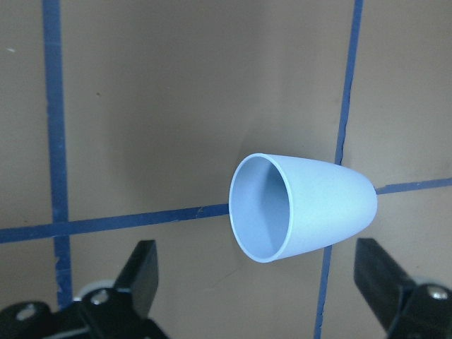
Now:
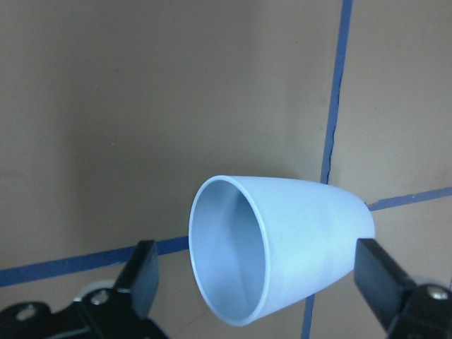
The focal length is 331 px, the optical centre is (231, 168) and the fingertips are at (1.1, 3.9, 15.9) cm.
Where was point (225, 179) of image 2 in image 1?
[261, 156]
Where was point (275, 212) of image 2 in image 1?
[300, 181]
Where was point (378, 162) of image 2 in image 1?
[385, 152]
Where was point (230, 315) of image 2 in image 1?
[259, 255]
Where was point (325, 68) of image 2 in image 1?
[338, 74]
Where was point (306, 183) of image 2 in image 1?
[324, 163]
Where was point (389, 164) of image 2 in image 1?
[395, 154]
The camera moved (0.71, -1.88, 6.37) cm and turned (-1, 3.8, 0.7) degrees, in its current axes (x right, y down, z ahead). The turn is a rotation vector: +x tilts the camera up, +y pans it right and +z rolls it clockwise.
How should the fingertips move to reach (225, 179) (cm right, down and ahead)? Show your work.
In image 1: (261, 156)
Lens distortion: small
With the camera's turn undone = (261, 156) rotated by (1, -3.8, -0.7) degrees = (239, 150)
Shift in y = 150 - 179 = -29 px
Pixels from centre = 150 - 168 = -18 px
Depth = (focal length · move down - pixels from centre · move ahead) / shift = (331 · (-1.88) - (-18) · 6.37) / (-29) = (-622.28 - (-114.66)) / (-29) = -507.62 / (-29) = 17.5 cm
Right of the camera = (x - centre x) · depth / focal length = (225 - 231) · 17.5 / 331 = -0.3 cm
Down from the camera = (y - centre y) · depth / focal length = (179 - 168) · 17.5 / 331 = 0.6 cm
Offset = (right, down, depth) - fingertips = (-0.3, 0.6, 17.5) - (1.1, 3.9, 15.9) = (-1.4, -3.3, 1.6) cm
Would closing now pinch that exact spot? no
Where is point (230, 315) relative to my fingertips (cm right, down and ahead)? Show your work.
In image 1: (259, 255)
Lens distortion: small
With the camera's turn undone = (259, 255) rotated by (1, -3.8, -0.7) degrees = (238, 248)
Shift in y = 248 - 315 = -67 px
Pixels from centre = 248 - 168 = 80 px
Depth = (focal length · move down - pixels from centre · move ahead) / shift = (331 · (-1.88) - 80 · 6.37) / (-67) = (-622.28 - 509.6) / (-67) = -1131.88 / (-67) = 16.9 cm
Right of the camera = (x - centre x) · depth / focal length = (230 - 231) · 16.9 / 331 = -0.1 cm
Down from the camera = (y - centre y) · depth / focal length = (315 - 168) · 16.9 / 331 = 7.5 cm
Offset = (right, down, depth) - fingertips = (-0.1, 7.5, 16.9) - (1.1, 3.9, 15.9) = (-1.2, 3.6, 1.0) cm
Would closing now pinch that exact spot? no
